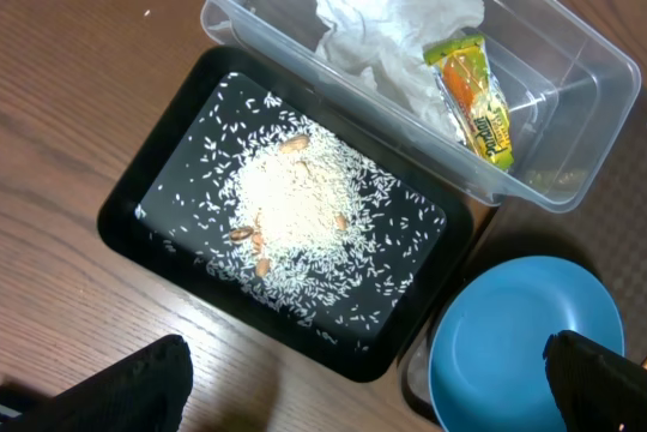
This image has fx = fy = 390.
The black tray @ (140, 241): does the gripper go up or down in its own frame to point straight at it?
In the gripper's frame, the vertical direction toward the black tray @ (140, 241) is down.
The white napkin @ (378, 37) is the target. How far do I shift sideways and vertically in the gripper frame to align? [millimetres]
Go 10 millimetres to the right and 64 millimetres up.
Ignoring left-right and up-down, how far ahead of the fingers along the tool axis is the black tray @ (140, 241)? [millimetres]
I'd say 223 millimetres.
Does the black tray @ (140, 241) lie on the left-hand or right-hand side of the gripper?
Confirmed: left.
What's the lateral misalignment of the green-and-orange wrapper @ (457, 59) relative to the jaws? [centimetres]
It comes to 7.7 centimetres to the right.
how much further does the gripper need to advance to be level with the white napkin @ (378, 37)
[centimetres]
Approx. 29.8 centimetres.
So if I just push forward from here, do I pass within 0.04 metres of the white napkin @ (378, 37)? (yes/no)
no
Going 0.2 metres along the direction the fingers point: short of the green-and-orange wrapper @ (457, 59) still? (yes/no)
yes
